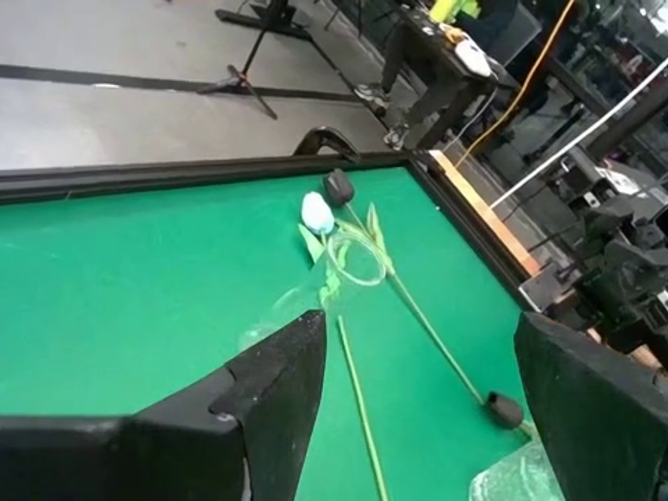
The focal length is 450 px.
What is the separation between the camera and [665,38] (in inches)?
106.16

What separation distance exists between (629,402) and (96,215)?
43.3 cm

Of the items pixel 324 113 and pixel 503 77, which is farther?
pixel 324 113

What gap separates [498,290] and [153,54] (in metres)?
1.997

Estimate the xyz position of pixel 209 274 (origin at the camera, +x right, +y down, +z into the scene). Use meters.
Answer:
(-0.116, 0.023, 0.434)

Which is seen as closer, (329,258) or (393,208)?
(329,258)

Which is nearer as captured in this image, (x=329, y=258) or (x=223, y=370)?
(x=223, y=370)

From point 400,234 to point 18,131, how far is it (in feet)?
4.589

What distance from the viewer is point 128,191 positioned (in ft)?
1.440

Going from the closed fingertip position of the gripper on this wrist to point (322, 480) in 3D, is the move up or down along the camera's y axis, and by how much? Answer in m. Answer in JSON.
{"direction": "down", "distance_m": 0.166}

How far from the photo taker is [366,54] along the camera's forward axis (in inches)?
135.29

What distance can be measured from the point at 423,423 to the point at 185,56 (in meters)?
2.229

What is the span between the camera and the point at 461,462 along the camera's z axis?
1.444ft

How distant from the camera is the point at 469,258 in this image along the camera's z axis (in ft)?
2.301

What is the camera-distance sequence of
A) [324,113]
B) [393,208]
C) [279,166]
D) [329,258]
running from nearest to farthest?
1. [329,258]
2. [279,166]
3. [393,208]
4. [324,113]

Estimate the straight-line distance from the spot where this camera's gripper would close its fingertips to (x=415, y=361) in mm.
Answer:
411

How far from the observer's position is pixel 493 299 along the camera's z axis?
65.9 cm

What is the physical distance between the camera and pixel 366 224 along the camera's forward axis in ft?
1.984

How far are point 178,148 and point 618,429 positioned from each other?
189.2 cm

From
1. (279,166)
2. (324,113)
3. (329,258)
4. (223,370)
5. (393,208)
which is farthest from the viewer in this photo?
(324,113)

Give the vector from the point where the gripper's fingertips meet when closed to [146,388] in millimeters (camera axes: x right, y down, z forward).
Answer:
(-156, 82, 233)

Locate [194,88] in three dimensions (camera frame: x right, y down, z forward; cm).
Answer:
(-62.7, -73.2, 208.7)

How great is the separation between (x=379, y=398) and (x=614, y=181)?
80.1 cm

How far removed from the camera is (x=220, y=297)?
0.423 m

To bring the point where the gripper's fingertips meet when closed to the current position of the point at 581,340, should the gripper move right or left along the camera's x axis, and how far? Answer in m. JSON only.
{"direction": "right", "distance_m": 0.030}

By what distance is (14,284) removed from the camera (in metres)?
0.344

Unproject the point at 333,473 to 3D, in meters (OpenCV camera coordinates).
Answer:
(0.000, 0.184, 0.370)
